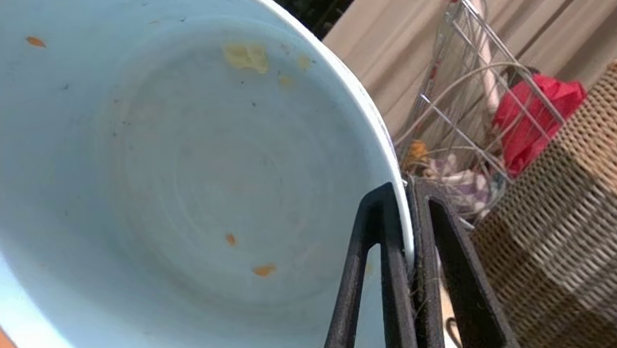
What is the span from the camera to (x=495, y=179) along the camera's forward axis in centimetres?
108.5

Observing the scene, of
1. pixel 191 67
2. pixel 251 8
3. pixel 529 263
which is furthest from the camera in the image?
pixel 529 263

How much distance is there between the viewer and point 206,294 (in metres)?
0.179

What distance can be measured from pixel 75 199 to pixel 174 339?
52 millimetres

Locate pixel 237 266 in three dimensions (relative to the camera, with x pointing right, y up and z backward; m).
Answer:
(-0.025, -0.032, -0.179)

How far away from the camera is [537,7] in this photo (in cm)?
140.1

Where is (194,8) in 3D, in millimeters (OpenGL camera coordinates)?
(-27, 40, -133)

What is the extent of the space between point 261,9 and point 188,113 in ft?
0.183

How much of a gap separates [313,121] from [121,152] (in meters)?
0.062

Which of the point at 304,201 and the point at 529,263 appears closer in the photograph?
the point at 304,201

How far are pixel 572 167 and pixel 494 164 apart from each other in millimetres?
508

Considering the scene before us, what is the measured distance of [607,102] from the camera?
62.0 cm

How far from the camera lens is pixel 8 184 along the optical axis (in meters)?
0.145

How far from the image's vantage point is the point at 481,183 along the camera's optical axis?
106.7cm

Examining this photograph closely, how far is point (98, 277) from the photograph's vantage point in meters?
0.163

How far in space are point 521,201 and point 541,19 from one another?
36.81 inches

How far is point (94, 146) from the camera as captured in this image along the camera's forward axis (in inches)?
6.38

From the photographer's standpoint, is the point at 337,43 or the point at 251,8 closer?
the point at 251,8

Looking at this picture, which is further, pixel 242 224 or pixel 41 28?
pixel 242 224

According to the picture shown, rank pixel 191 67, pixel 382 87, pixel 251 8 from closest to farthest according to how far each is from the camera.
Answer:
pixel 251 8, pixel 191 67, pixel 382 87

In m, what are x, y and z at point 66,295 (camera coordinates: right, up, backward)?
(-0.070, -0.036, -0.155)

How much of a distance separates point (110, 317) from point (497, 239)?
61.0 centimetres

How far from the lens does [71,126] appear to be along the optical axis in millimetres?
154
